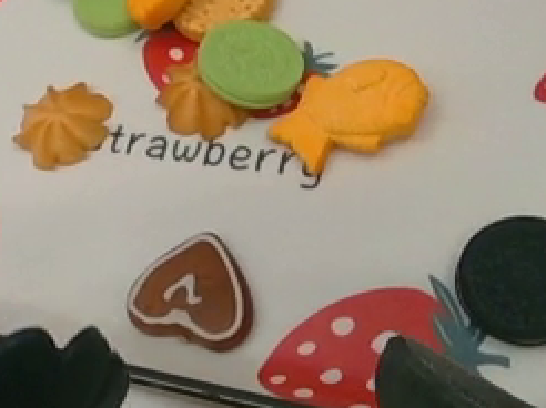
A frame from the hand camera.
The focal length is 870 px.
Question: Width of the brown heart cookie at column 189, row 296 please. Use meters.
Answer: ~0.043 m

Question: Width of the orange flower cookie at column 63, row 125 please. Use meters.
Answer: ~0.040 m

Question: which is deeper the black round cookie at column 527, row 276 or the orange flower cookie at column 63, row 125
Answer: the orange flower cookie

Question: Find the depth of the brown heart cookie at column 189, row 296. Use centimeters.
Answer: ~33.7 cm

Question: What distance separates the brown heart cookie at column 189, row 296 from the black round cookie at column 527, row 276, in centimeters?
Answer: ~12.1 cm

